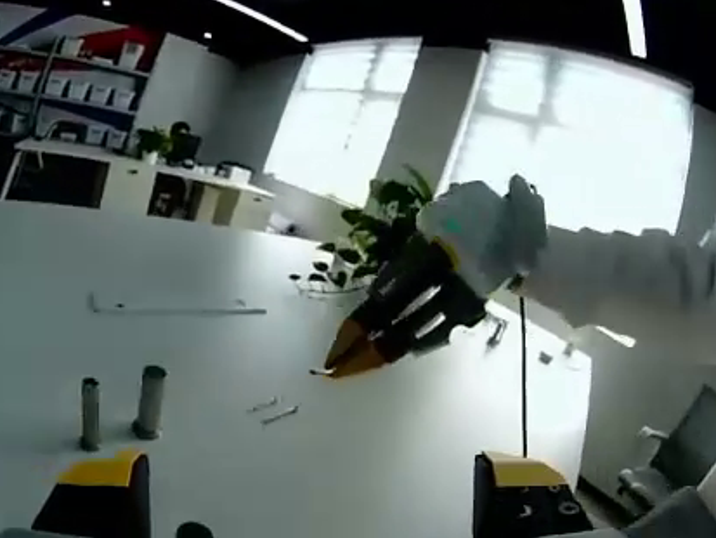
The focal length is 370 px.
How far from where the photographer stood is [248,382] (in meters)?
0.395

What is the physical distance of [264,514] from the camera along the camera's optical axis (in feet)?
0.744

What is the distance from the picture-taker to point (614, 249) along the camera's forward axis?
250 millimetres

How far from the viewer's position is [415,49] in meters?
3.161

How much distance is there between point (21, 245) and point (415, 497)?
715mm

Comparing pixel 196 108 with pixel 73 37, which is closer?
pixel 73 37

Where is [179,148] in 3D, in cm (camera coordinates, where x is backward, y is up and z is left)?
(-338.3, 130.8, 181.9)

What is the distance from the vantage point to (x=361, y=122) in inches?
139.12

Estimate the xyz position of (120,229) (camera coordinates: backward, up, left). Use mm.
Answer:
(-736, 104, 556)

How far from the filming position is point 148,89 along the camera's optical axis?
4.250 m

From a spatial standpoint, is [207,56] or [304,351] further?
[207,56]

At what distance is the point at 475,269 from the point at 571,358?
4.882ft

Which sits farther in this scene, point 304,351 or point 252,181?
point 252,181

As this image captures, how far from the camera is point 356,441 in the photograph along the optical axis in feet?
1.208

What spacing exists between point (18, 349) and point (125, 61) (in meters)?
5.454

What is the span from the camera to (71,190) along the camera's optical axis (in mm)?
3276

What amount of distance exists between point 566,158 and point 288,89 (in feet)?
11.498

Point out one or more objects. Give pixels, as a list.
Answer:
- windows (559, 136)
